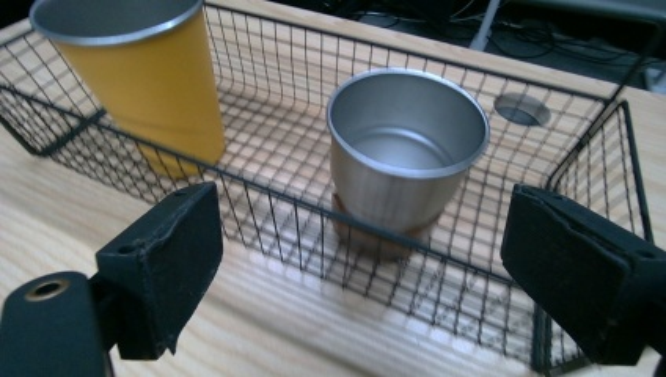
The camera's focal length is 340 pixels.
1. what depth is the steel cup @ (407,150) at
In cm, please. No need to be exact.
21 cm
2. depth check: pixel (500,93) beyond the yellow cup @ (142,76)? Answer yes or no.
yes
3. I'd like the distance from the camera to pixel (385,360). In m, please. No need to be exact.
0.18 m
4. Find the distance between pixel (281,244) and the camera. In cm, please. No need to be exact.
22 cm
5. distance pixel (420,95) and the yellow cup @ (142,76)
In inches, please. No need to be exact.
6 in
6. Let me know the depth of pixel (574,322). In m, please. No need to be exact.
0.07 m
